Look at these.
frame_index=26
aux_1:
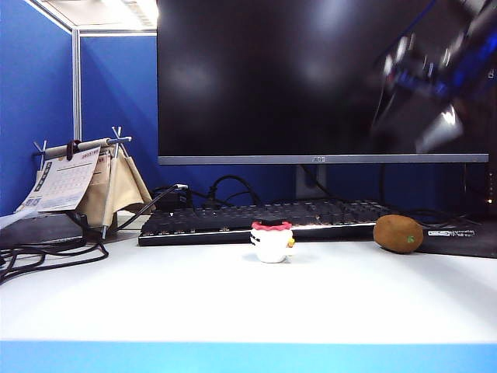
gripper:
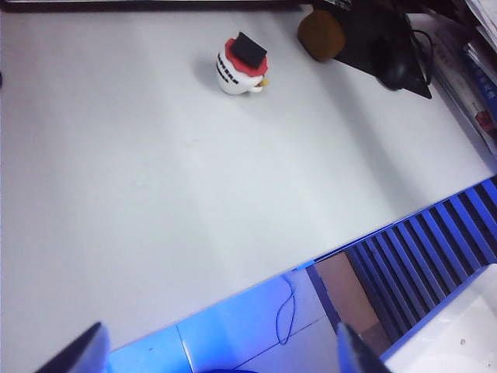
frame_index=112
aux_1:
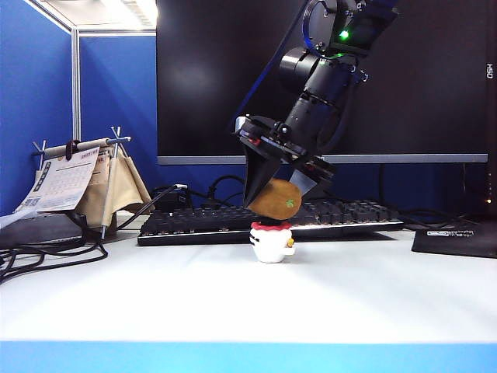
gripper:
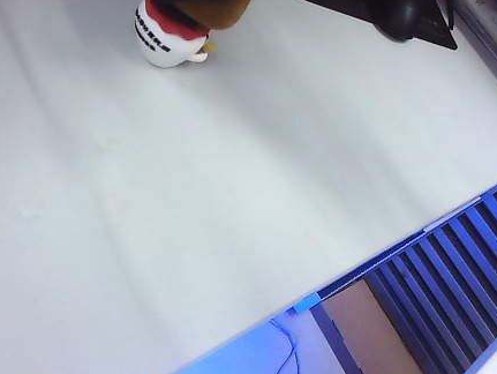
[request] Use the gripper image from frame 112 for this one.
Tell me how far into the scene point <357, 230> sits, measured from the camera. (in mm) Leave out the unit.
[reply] 415
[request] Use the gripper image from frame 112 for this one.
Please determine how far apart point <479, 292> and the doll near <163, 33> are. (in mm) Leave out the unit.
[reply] 1031
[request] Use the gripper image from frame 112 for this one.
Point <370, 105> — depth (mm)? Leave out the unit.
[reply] 516
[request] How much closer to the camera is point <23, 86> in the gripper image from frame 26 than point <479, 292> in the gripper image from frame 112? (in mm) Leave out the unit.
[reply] 864
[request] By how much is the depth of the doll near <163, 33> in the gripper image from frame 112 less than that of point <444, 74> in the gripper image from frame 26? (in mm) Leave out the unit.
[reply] 336
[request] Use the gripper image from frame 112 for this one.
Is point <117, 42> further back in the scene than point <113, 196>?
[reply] Yes
